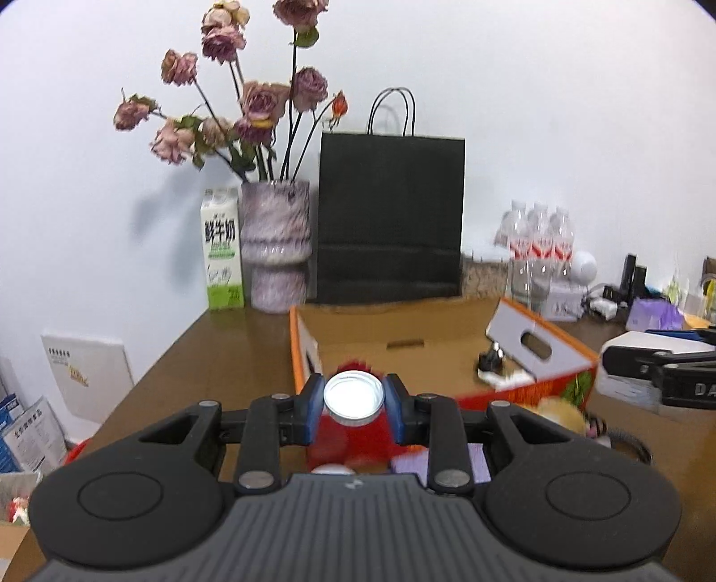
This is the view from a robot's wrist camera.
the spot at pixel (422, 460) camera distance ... 10 in
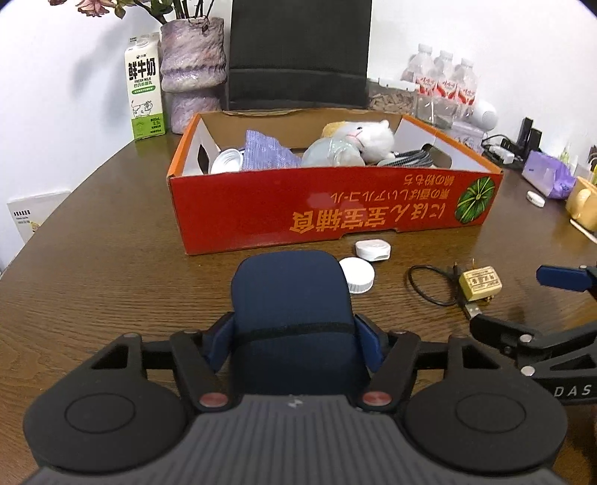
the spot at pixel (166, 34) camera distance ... 14 in
